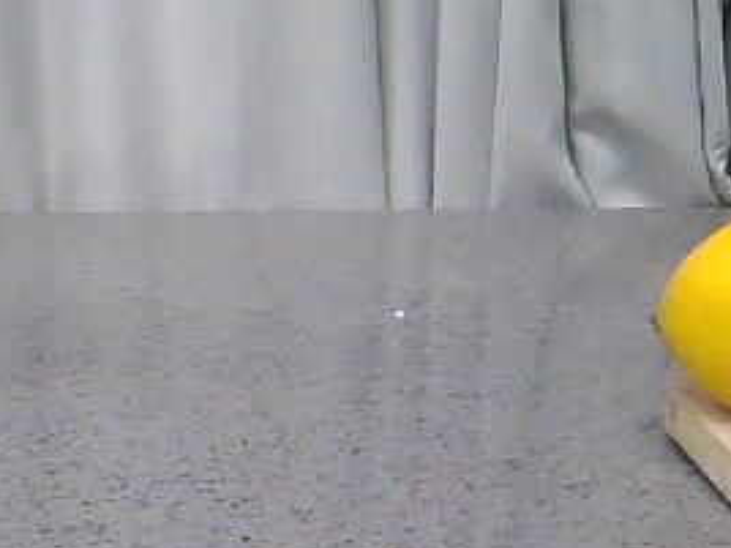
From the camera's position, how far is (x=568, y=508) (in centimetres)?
40.7

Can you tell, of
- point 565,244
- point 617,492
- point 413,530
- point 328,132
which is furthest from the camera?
point 328,132

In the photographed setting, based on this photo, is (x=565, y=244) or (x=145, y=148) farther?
(x=145, y=148)

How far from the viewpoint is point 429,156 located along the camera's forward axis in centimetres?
79.2

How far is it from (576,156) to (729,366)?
407 mm

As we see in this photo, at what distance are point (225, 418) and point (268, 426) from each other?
0.018 meters

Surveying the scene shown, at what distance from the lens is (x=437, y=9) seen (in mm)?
765

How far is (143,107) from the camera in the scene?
775 millimetres

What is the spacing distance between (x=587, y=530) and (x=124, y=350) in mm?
223

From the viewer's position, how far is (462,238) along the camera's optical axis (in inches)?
28.57

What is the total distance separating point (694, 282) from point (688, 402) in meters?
0.044

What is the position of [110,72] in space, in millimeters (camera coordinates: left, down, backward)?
(147, -116, -771)

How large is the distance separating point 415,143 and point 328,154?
5.2 centimetres

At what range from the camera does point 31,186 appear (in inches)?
30.50

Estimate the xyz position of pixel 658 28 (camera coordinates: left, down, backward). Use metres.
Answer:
(-0.160, -0.134, -0.765)

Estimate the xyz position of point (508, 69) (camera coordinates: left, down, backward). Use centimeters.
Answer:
(-7.9, -11.4, -76.8)

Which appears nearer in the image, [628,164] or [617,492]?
[617,492]

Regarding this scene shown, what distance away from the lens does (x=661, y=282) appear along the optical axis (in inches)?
25.61

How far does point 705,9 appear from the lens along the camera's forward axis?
75.6cm

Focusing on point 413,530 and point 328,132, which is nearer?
point 413,530

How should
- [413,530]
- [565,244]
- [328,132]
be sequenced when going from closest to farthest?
[413,530]
[565,244]
[328,132]

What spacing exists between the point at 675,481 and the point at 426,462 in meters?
0.077

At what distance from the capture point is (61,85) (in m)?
0.770
